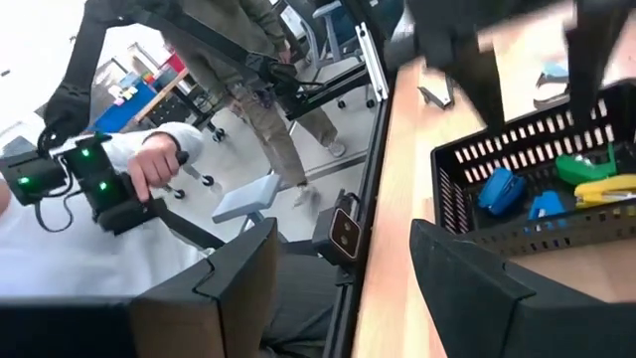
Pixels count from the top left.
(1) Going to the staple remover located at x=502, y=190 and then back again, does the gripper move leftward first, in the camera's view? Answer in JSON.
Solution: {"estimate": "no"}
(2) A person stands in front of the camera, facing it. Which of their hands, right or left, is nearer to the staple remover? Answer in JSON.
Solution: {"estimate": "left"}
